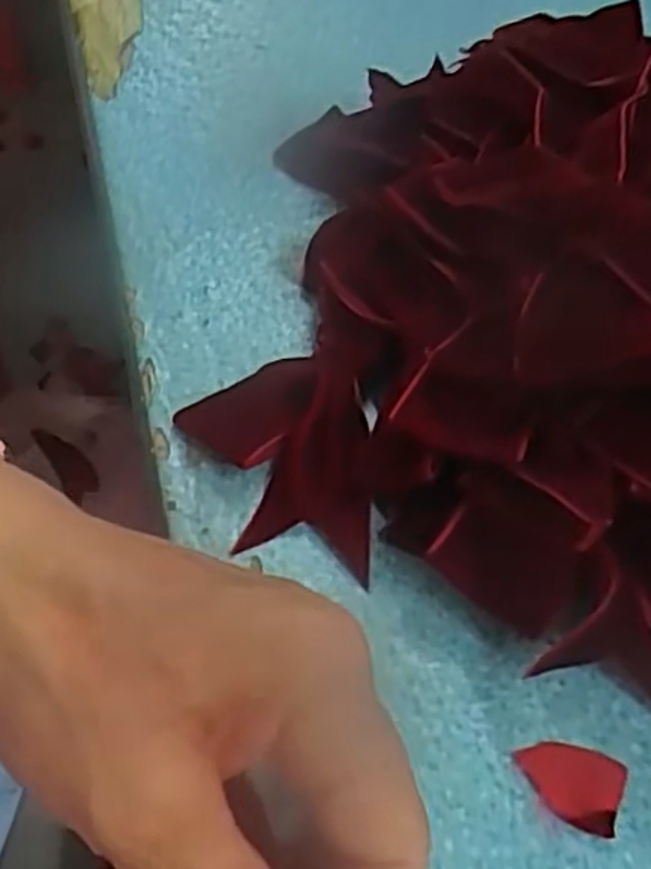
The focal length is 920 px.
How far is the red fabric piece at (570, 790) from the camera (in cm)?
24.9
